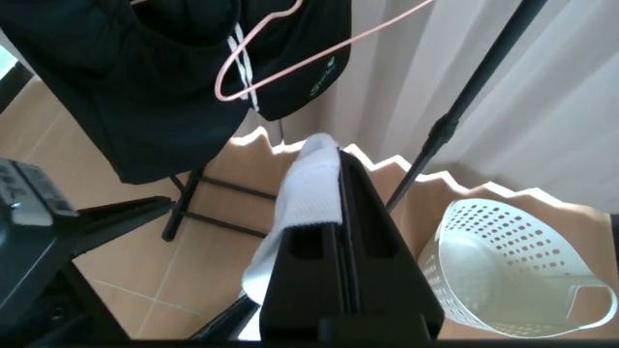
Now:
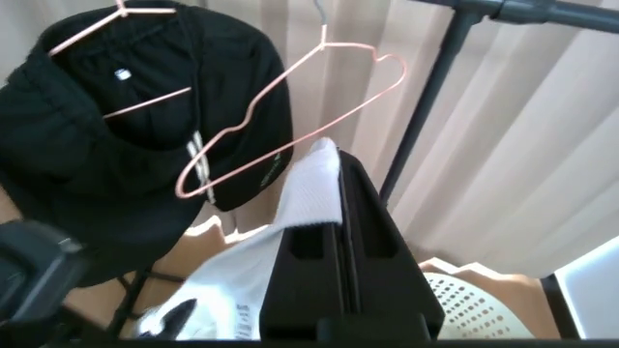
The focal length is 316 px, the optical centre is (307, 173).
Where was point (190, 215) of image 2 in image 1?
[234, 121]
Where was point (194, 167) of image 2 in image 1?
[235, 65]
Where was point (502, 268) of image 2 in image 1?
[565, 197]
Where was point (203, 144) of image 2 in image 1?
[244, 36]
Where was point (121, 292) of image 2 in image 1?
[177, 191]
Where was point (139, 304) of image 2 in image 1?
[193, 205]
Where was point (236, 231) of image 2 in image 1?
[283, 143]
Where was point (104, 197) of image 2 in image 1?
[144, 97]
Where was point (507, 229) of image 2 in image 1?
[587, 158]
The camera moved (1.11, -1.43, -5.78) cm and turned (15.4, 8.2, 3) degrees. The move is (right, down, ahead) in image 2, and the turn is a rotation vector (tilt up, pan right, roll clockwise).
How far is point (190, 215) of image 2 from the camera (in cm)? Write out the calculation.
In image 1: (234, 121)
Lens distortion: small
Without the rotation = (234, 121) rotated by (-15.4, -8.2, -3) degrees = (184, 212)
Shift in x = 184 - 190 = -6 px, too small to triangulate
Estimated depth ≈ 66.2 cm
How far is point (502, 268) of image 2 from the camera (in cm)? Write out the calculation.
In image 1: (565, 197)
Lens distortion: small
Without the rotation = (565, 197) rotated by (-15.4, -8.2, -3) degrees = (510, 267)
Shift in x = 510 - 502 = 8 px, too small to triangulate
Estimated depth ≈ 140.8 cm
